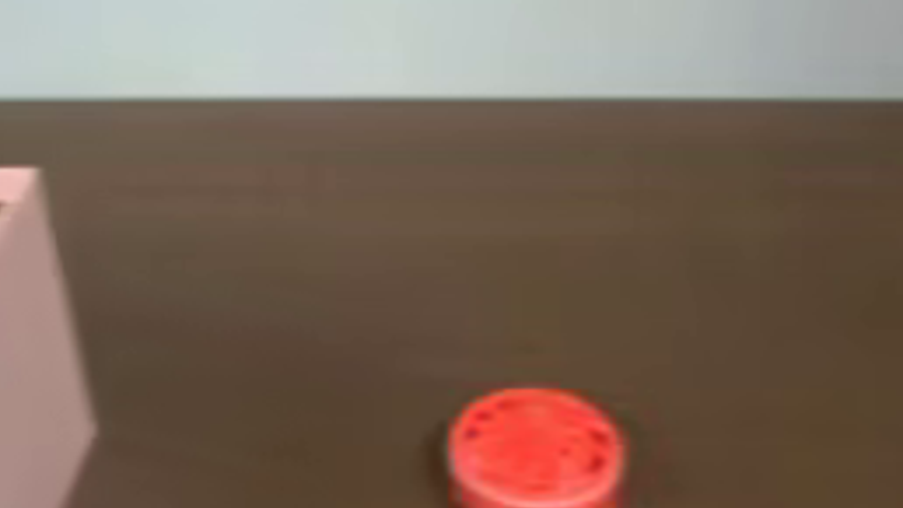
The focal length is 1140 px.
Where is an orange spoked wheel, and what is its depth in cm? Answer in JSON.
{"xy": [533, 443], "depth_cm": 34.7}
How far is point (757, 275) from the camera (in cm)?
45.9
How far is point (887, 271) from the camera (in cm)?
45.6
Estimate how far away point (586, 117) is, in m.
0.597
